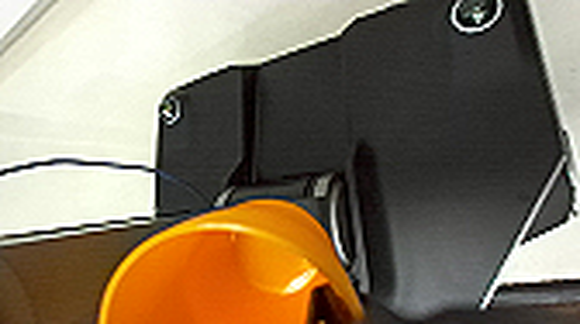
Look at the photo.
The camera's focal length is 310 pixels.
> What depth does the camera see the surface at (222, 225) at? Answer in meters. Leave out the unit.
0.103
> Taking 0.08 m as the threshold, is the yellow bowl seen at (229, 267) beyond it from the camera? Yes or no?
yes
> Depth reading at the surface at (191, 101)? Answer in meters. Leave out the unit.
0.621
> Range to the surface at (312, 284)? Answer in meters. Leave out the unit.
0.153
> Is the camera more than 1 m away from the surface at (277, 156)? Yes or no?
no
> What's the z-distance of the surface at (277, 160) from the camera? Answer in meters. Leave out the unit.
0.535
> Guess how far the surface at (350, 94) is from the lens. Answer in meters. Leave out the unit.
0.446
